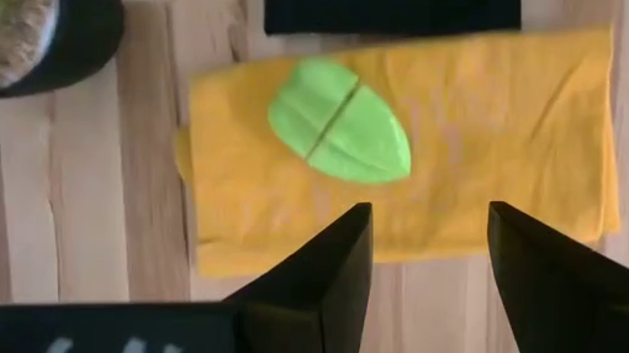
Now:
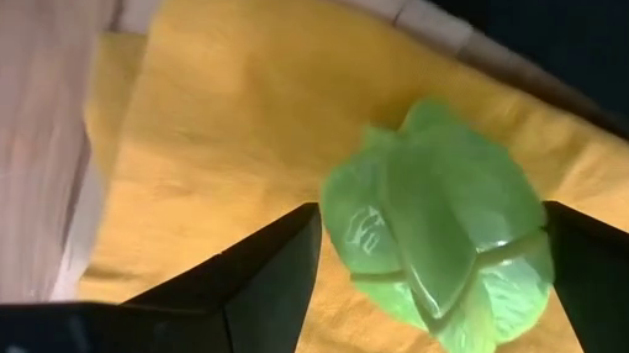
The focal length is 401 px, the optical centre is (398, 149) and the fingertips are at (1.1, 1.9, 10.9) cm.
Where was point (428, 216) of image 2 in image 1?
[310, 101]
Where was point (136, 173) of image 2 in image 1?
[202, 174]
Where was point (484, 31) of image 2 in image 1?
[322, 33]
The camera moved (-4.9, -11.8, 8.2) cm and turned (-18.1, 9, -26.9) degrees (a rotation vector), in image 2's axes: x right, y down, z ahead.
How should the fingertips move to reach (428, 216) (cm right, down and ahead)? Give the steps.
Same point in image 1: (310, 101)
Lens distortion: small
With the camera's turn undone = (310, 101) rotated by (18.1, -9, 26.9) degrees = (298, -97)
Parallax in y = -97 − 216 = -313 px
Pixels from centre = -97 − 149 = -246 px
Depth = (focal length × move down − pixels from centre × move ahead) / parallax = (401 × (-11.8) − (-246) × 8.2) / (-313) = (-4731.8 − (-2017.2)) / (-313) = -2714.6 / (-313) = 8.7 cm
Right of the camera = (x − centre x) × depth / focal length = (428 − 398) × 8.7 / 401 = 0.7 cm
Down from the camera = (y − centre y) × depth / focal length = (216 − 149) × 8.7 / 401 = 1.5 cm
From the fingertips = (right, down, depth) − fingertips = (0.7, 1.5, 8.7) − (1.1, 1.9, 10.9) = (-0.4, -0.4, -2.2) cm
Between the fingers? maybe
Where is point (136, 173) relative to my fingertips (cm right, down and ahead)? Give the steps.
Same point in image 1: (202, 174)
Lens distortion: small
With the camera's turn undone = (202, 174) rotated by (18.1, -9, 26.9) degrees = (145, -81)
Parallax in y = -81 − 173 = -254 px
Pixels from centre = -81 − 149 = -230 px
Depth = (focal length × move down − pixels from centre × move ahead) / parallax = (401 × (-11.8) − (-230) × 8.2) / (-254) = (-4731.8 − (-1886)) / (-254) = -2845.8 / (-254) = 11.2 cm
Right of the camera = (x − centre x) × depth / focal length = (136 − 398) × 11.2 / 401 = -7.3 cm
Down from the camera = (y − centre y) × depth / focal length = (173 − 149) × 11.2 / 401 = 0.7 cm
From the fingertips = (right, down, depth) − fingertips = (-7.3, 0.7, 11.2) − (1.1, 1.9, 10.9) = (-8.4, -1.2, 0.3) cm
Between the fingers? no
